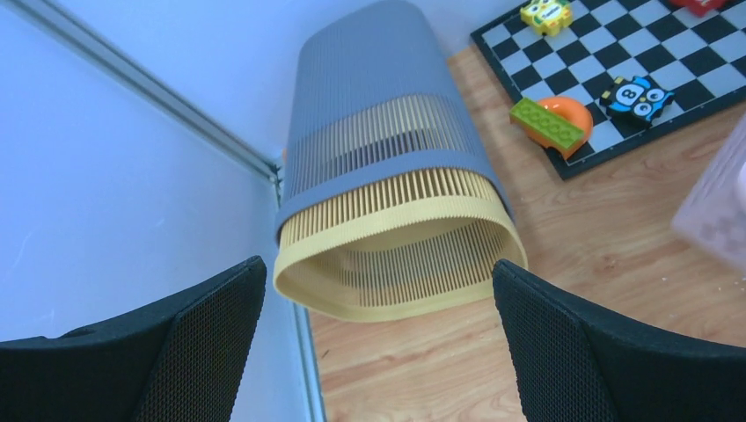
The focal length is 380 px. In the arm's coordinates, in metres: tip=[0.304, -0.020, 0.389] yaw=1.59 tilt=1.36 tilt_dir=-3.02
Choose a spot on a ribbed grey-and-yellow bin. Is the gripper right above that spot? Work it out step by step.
Ribbed grey-and-yellow bin: at (392, 206)
Where the gripper would land: (513, 359)
Gap right in the picture ≈ -0.050 m
Gap up in the picture ≈ 0.097 m
Picture right, in the arm's axes = (cos(yaw), sin(yaw)) = (cos(1.59), sin(1.59)) = (-0.019, 1.000)
Picture up, in the arm's axes = (-sin(yaw), cos(yaw)) = (-1.000, -0.019)
Move = gap right × picture right + gap up × picture up = -0.050 × (-0.019, 1.000) + 0.097 × (-1.000, -0.019) = (-0.096, -0.052) m
New position = tip + move = (0.304, -0.020) + (-0.096, -0.052) = (0.208, -0.072) m
Length of the move = √((-0.096)² + (-0.052)²) = 0.109 m
Lined up (within 0.02 m)? 0.109 ≥ 0.02, so no
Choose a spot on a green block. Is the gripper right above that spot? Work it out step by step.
Green block: at (563, 134)
Where the gripper would land: (513, 359)
Gap right in the picture ≈ 0.104 m
Gap up in the picture ≈ 0.261 m
Picture right, in the arm's axes = (cos(yaw), sin(yaw)) = (cos(1.59), sin(1.59)) = (-0.019, 1.000)
Picture up, in the arm's axes = (-sin(yaw), cos(yaw)) = (-1.000, -0.019)
Move = gap right × picture right + gap up × picture up = 0.104 × (-0.019, 1.000) + 0.261 × (-1.000, -0.019) = (-0.263, 0.099) m
New position = tip + move = (0.304, -0.020) + (-0.263, 0.099) = (0.041, 0.079) m
Length of the move = √((-0.263)² + 0.099²) = 0.281 m
Lined up (within 0.02 m)? 0.281 ≥ 0.02, so no
